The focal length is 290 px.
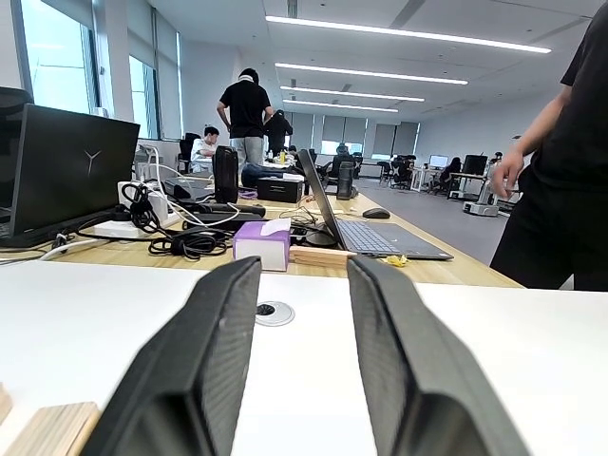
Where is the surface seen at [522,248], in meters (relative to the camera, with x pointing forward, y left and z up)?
(0.819, -0.618, -0.008)

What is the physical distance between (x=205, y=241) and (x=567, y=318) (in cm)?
62.6

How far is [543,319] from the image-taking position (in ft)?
1.35

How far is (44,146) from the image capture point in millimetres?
519

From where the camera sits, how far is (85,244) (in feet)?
1.86

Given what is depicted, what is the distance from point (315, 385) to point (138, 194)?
0.59 meters

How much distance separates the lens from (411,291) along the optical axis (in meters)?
0.07

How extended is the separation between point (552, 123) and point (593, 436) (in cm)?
85.4

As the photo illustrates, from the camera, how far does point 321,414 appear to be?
238mm

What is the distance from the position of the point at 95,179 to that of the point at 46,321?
480 mm

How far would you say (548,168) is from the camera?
760 mm

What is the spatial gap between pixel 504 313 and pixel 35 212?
833 mm

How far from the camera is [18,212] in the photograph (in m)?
0.51

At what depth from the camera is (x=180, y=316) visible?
0.06 meters

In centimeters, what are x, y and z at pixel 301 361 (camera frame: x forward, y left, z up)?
(29.5, 0.2, -11.9)

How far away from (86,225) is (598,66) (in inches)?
47.99

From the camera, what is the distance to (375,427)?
0.232ft

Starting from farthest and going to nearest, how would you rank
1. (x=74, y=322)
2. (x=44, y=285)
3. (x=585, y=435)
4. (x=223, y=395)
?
1. (x=44, y=285)
2. (x=74, y=322)
3. (x=585, y=435)
4. (x=223, y=395)

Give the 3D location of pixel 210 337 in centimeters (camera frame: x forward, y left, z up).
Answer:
(6.0, 1.9, -1.9)

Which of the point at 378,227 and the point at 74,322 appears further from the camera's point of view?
the point at 378,227

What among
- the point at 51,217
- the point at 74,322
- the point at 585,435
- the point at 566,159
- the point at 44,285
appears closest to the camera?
the point at 585,435

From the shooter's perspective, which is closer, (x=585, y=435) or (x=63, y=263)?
(x=585, y=435)

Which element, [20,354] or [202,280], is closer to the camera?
[202,280]
